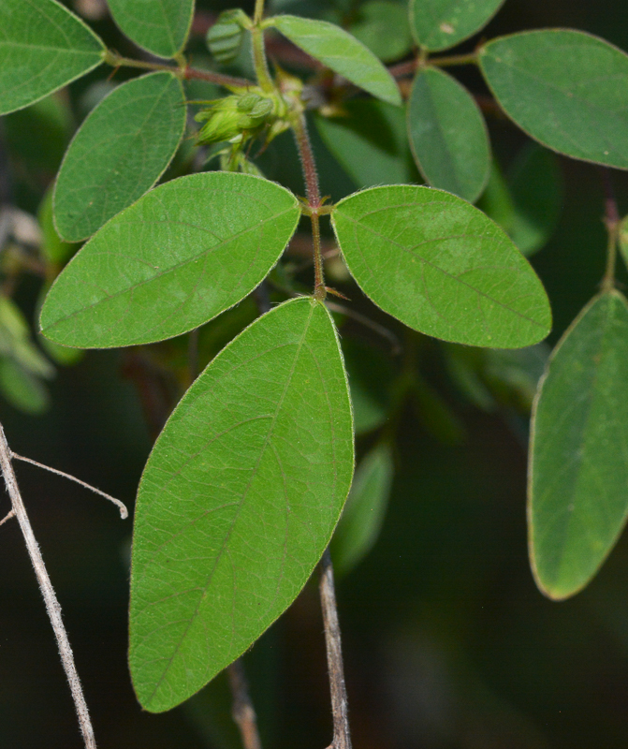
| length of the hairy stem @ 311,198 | 2 cm |
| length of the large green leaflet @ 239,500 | 5 cm |
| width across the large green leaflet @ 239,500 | 2 cm |
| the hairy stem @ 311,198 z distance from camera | 13 cm |
